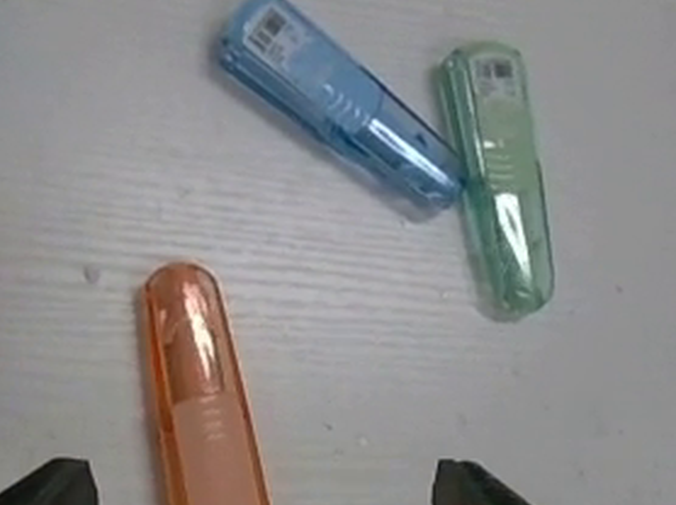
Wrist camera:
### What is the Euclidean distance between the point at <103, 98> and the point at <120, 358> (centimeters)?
7.2

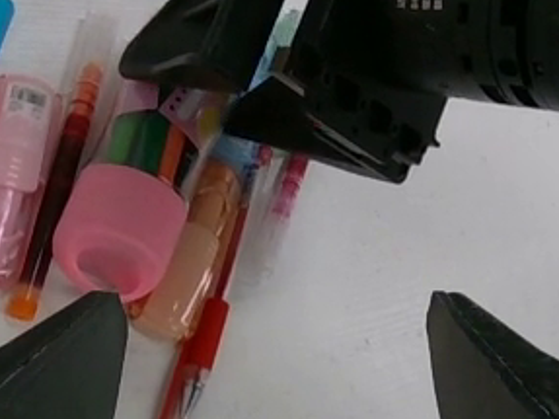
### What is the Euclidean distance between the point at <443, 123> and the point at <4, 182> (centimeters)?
26.6

